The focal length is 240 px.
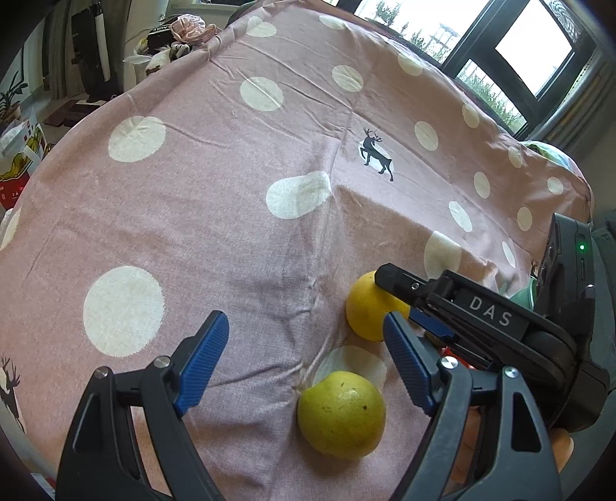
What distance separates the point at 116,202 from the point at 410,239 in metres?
0.30

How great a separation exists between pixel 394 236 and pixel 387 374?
0.14 m

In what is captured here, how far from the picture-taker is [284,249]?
18.4 cm

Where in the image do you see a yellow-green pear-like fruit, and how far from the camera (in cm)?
(342, 414), 10.2 cm

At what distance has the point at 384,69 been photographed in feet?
1.21

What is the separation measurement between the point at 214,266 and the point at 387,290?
12.6 centimetres

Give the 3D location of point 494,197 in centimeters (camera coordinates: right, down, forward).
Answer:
(47.5, -13.9, 45.4)

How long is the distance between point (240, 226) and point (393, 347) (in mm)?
153

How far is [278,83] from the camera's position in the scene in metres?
0.29

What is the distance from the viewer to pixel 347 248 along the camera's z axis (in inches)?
8.47

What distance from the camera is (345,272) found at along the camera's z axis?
205 millimetres

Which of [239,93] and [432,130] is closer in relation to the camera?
[239,93]

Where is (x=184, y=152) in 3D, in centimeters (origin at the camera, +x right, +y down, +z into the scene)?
(-12.8, -10.3, 20.5)

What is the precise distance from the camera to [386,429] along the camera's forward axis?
144 millimetres

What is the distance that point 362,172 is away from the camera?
0.953 ft

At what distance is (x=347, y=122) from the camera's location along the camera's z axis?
1.114 feet

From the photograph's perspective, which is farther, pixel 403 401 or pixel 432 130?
pixel 432 130

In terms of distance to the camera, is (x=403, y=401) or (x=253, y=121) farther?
(x=253, y=121)
